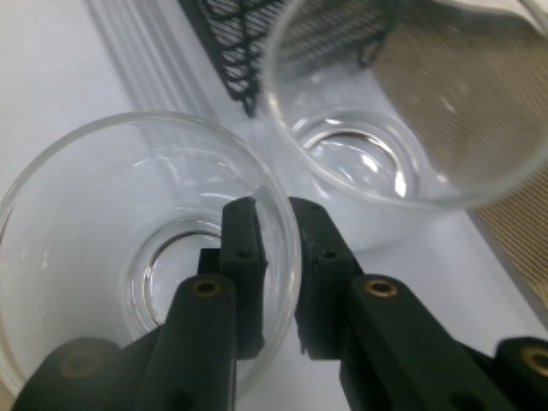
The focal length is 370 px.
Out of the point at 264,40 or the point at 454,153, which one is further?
the point at 454,153

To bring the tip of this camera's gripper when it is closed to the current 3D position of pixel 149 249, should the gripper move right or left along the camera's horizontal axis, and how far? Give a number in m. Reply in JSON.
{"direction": "left", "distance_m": 0.053}

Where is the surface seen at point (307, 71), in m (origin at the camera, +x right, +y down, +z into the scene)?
(0.015, -0.060, 0.169)

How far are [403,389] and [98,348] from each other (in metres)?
0.046

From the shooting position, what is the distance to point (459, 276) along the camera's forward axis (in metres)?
0.164

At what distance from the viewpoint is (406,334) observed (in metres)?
0.062

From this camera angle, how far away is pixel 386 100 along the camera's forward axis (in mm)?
188

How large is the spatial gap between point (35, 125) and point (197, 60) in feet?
0.309

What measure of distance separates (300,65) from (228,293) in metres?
0.121

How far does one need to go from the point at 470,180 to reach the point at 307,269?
124 millimetres

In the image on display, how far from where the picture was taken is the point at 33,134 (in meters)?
0.185

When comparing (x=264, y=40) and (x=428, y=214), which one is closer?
(x=264, y=40)

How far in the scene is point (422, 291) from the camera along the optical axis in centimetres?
16.2

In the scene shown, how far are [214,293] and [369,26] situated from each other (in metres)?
0.135

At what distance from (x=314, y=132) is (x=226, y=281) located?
0.118 m

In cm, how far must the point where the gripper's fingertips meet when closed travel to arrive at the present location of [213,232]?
5.9

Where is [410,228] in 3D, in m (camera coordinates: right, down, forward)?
(0.059, 0.010, 0.170)

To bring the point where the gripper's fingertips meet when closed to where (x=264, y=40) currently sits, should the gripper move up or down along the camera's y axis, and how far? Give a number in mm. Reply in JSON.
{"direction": "up", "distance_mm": 67}

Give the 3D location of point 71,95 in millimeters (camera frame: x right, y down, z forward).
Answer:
(-110, -60, 192)

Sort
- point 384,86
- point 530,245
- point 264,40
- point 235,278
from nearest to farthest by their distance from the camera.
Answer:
1. point 235,278
2. point 264,40
3. point 530,245
4. point 384,86

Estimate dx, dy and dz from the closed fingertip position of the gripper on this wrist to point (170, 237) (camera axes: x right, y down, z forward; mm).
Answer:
(-44, 6, 50)

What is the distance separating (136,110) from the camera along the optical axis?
18.8 centimetres

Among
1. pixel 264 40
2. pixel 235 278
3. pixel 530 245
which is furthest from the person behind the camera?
pixel 530 245

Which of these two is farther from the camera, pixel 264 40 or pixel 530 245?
pixel 530 245

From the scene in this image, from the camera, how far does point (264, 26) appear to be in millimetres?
126

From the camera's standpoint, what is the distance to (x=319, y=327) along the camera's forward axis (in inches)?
3.22

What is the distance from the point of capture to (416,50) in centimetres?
19.6
